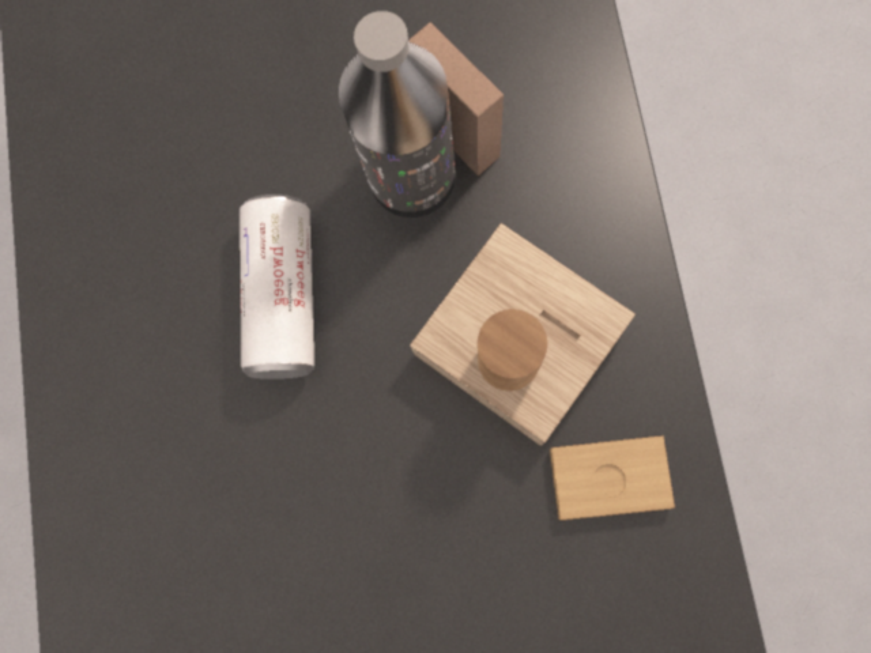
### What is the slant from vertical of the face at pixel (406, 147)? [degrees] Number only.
0

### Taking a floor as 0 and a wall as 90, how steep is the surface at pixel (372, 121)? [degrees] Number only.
63

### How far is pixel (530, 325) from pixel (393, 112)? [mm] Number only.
158

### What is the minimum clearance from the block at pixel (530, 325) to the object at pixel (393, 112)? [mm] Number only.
54

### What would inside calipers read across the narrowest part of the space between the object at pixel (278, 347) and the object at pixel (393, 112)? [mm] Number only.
51

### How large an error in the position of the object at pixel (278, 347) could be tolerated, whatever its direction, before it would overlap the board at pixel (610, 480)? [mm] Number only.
187

